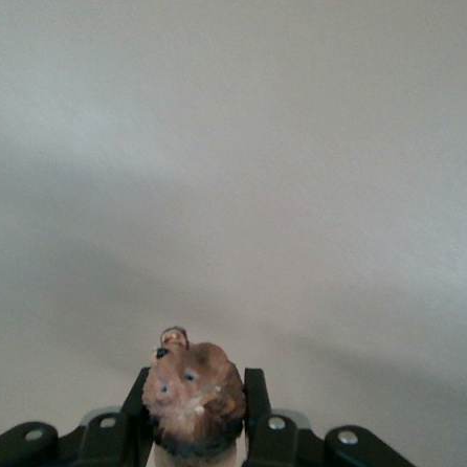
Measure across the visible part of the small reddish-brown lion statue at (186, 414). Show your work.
Actual span ~ 2.9 cm
Endpoints: (149, 414), (244, 414)
Span in the image = 244 - 149 = 95 px
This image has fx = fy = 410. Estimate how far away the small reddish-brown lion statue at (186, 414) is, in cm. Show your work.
Distance from the camera = focal length * actual span / span in the image = 410 * 2.9 / 95 = 12.5 cm
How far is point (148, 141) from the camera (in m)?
0.296
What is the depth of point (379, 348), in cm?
28.6
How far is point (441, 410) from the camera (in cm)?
28.4
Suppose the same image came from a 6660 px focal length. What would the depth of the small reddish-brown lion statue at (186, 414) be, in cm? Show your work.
Distance from the camera = focal length * actual span / span in the image = 6660 * 2.9 / 95 = 203.3 cm
